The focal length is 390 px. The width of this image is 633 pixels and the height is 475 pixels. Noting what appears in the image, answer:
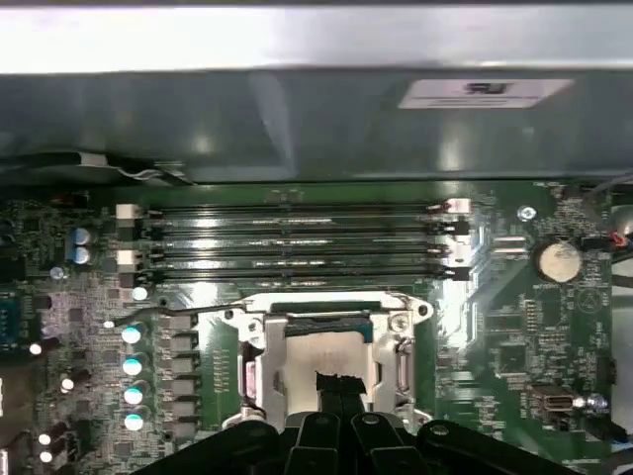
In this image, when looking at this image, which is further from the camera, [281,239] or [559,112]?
[281,239]

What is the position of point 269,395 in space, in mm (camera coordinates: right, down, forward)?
(-21, 71, 181)

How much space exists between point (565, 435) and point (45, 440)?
25.2 centimetres

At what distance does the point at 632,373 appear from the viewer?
0.21 m

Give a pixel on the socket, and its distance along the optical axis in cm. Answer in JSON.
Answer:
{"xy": [406, 340], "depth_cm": 18.8}

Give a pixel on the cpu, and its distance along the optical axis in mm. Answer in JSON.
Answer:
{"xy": [322, 361], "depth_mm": 185}

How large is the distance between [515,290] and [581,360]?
0.05 metres

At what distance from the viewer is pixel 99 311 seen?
7.52 inches

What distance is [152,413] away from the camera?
19.2cm

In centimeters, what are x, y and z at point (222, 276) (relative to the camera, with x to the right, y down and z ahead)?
(-4.5, 1.6, 19.1)

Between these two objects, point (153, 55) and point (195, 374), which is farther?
point (195, 374)

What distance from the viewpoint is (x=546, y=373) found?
19.5 cm

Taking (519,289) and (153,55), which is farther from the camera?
(519,289)

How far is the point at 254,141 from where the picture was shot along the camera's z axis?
0.385ft

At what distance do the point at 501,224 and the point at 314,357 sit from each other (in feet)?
0.37

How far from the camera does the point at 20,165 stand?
130mm

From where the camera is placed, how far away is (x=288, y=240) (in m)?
0.19

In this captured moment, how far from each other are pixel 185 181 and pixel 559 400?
0.680 ft

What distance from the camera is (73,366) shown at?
19.1 cm
